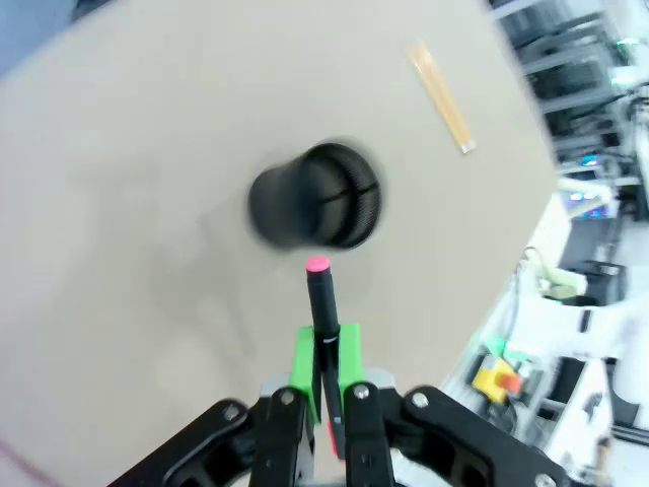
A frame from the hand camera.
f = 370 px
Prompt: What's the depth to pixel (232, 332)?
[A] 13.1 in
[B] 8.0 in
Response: A

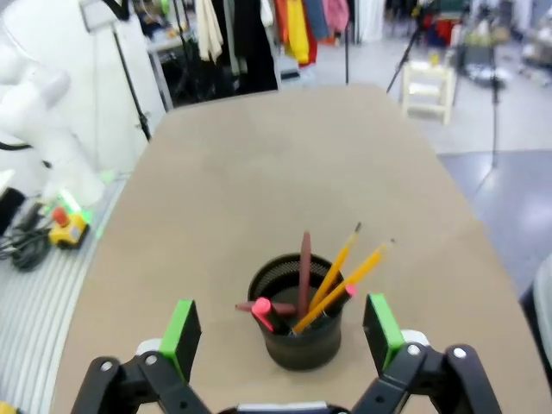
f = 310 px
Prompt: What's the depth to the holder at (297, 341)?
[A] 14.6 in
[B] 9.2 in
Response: B

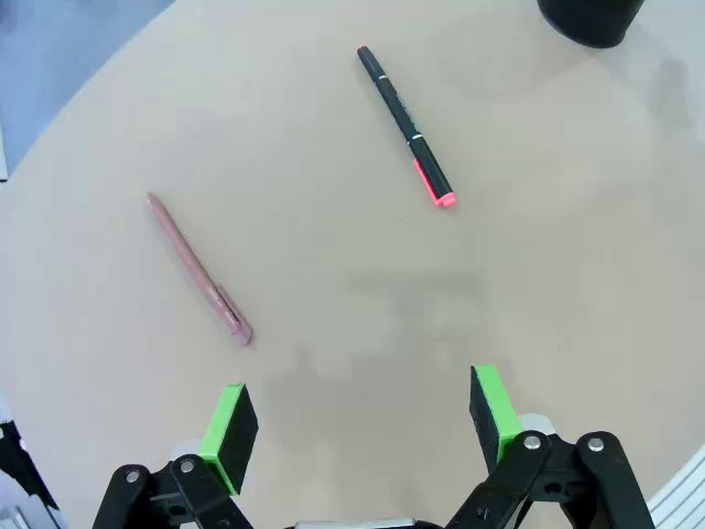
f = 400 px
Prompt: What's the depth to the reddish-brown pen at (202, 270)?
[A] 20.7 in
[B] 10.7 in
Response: B

